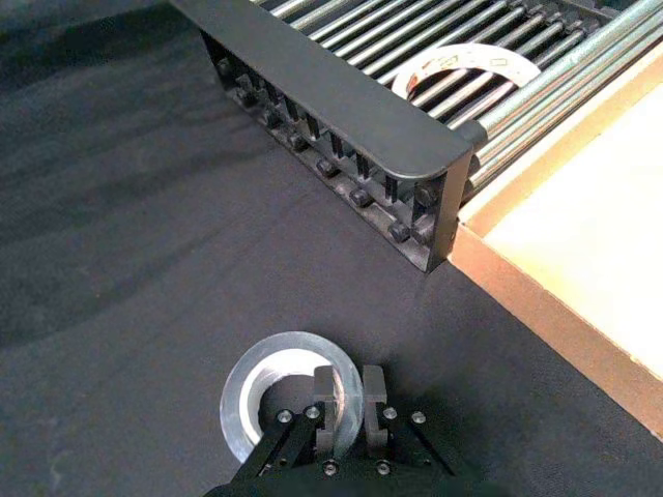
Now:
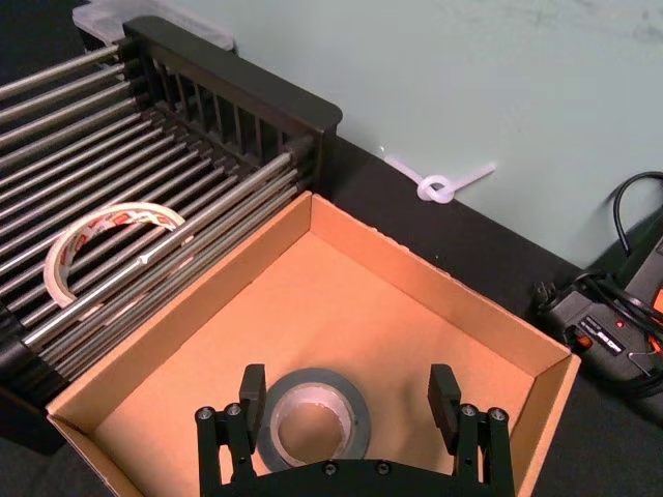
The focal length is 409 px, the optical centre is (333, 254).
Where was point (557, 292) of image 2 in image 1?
out of view
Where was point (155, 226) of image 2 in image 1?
[482, 72]
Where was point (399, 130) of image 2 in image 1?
out of view
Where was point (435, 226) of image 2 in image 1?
out of view
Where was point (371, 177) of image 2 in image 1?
out of view
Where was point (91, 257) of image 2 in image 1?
[423, 100]
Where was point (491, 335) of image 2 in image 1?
out of view
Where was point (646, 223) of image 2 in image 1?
out of view
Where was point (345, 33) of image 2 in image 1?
out of view
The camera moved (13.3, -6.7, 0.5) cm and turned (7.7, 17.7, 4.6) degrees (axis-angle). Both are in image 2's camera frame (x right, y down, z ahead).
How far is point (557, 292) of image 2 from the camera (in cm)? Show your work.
Match in image 1: out of view, so can't triangulate
Depth ~ 26.2 cm
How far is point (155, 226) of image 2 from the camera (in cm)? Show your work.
Match in image 1: (482, 72)
Lens distortion: small
Without the rotation = (482, 72) rotated by (-7.7, -17.7, -4.6) degrees = (335, 137)
Disparity in x = 335 - 155 = 180 px
Pixels from centre = 335 - 333 = 2 px
Depth = (focal length * move right - pixels from centre * move ahead) / disparity = (409 * 13.3 - 2 * 0.5) / 180 = (5439.7 - 1) / 180 = 5438.7 / 180 = 30.2 cm
